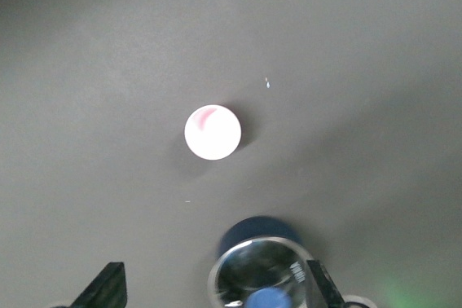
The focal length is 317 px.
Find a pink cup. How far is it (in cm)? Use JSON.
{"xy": [212, 132], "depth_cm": 45.3}
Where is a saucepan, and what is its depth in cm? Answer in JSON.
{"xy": [260, 278], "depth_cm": 52.7}
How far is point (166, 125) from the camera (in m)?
0.513
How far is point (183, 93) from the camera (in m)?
0.500
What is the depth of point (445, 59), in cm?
49.7
